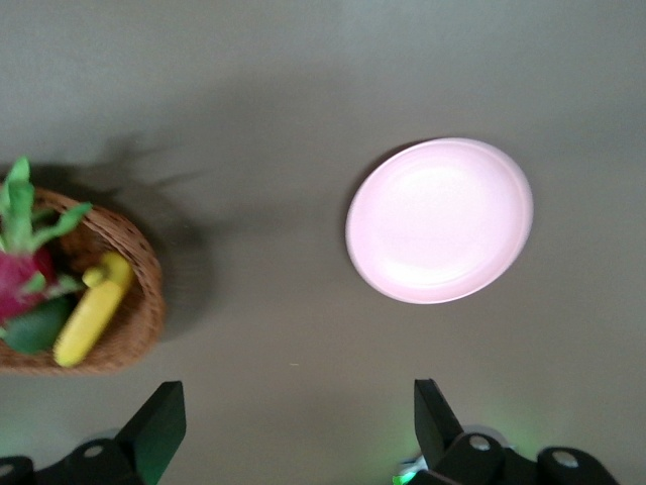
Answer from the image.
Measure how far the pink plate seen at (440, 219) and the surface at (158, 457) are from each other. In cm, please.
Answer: 37.9 centimetres
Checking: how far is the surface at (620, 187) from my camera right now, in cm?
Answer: 43.0 centimetres
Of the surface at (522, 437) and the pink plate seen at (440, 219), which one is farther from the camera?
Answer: The surface at (522, 437)
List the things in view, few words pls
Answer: Basket of produce, plate, black gripper fingers
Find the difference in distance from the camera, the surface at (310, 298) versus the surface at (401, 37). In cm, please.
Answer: 13.7 centimetres
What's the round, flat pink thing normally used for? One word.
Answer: Serving
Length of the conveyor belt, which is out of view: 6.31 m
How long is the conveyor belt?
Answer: The conveyor belt is 6.31 m long.
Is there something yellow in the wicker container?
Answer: Yes, there's a long yellow item in it.
